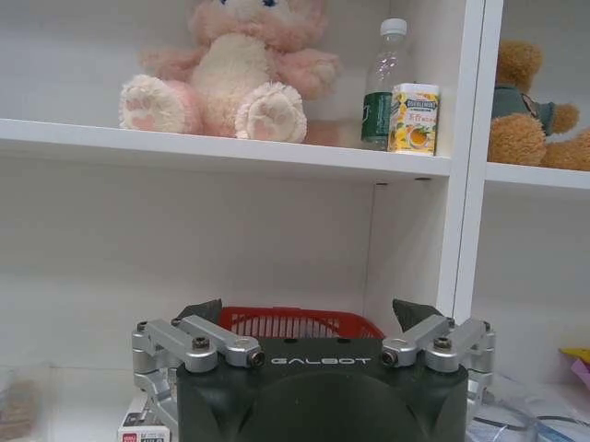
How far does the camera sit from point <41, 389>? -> About 48.4 centimeters from the camera.
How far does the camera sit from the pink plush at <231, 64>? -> About 42.9 centimeters from the camera.
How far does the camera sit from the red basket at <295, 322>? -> About 58.3 centimeters from the camera.
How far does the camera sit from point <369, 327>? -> About 54.2 centimeters from the camera.
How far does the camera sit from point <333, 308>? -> About 60.0 centimeters from the camera.
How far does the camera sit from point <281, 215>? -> About 58.1 centimeters from the camera.
